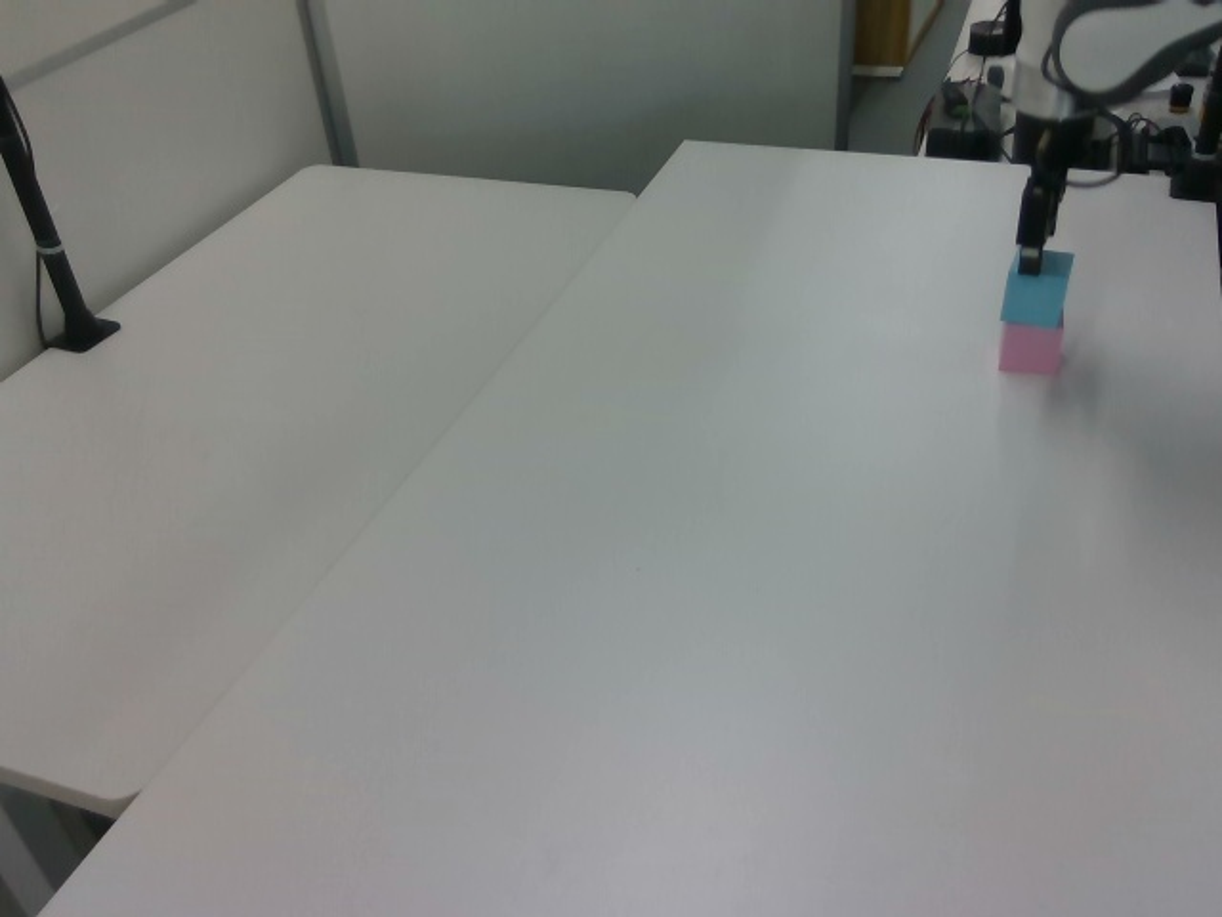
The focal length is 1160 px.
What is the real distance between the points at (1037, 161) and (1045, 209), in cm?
5.0
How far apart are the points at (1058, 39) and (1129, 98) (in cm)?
7.9
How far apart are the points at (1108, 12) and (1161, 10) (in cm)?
4.2
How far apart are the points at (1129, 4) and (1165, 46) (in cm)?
4.5
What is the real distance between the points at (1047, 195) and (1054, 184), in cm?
4.3
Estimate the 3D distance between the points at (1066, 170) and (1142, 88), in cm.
22.7
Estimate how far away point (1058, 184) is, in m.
1.191
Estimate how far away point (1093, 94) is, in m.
1.002
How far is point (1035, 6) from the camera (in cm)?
108.2
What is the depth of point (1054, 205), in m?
1.191
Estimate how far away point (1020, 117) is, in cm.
116.6
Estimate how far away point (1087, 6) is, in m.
0.974
